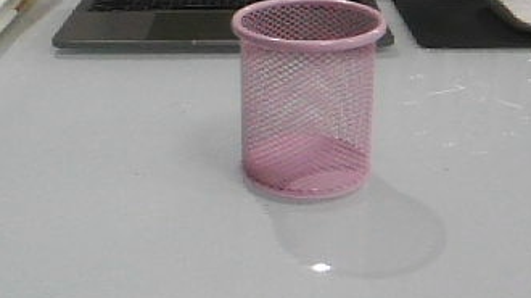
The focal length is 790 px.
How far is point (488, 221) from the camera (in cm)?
44.6
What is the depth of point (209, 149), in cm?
53.4
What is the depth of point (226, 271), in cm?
40.5
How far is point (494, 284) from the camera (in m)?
0.393
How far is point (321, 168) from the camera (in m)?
0.453
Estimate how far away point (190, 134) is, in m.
0.556
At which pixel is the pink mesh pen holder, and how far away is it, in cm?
(308, 63), 42.7 cm
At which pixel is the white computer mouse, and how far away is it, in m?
(530, 8), 0.733 m
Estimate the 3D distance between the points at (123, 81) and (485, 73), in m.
0.299
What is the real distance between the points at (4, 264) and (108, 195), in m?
0.084
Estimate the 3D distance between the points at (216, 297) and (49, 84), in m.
0.316
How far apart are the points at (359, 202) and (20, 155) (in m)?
0.227
